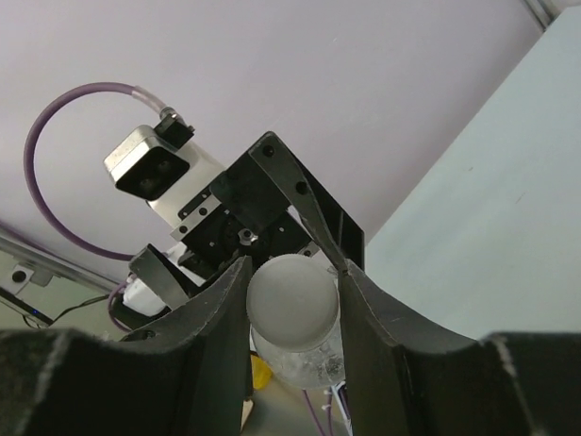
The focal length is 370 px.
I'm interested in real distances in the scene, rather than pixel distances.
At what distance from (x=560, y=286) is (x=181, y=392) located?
0.552 metres

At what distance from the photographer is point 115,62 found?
669 millimetres

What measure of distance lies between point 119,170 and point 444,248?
0.577m

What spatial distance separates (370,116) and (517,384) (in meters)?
0.823

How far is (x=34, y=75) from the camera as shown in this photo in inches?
25.65

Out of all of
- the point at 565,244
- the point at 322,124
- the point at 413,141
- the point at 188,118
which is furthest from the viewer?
the point at 413,141

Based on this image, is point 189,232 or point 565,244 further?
point 565,244

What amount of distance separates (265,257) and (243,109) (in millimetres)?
517

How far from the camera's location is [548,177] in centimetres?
56.2

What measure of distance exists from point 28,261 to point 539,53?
1.100 metres

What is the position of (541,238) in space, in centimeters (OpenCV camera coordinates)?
(36.4, 2.9, 51.9)

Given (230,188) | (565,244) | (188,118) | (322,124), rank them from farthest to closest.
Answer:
1. (322,124)
2. (188,118)
3. (565,244)
4. (230,188)

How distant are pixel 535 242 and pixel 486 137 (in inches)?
11.06

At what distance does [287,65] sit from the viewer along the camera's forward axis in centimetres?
73.0

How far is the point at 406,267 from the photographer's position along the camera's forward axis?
0.714 m

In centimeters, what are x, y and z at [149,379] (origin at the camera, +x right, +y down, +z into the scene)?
(-1.9, 2.2, 4.9)

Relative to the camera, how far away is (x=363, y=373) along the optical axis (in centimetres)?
8.4

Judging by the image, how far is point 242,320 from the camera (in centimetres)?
11.3

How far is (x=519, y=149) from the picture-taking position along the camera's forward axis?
63.9 cm

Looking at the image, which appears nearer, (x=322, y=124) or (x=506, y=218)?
(x=506, y=218)

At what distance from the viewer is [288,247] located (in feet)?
0.991

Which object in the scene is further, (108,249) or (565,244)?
(108,249)

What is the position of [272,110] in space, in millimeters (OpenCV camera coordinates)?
(-37, -219, 759)
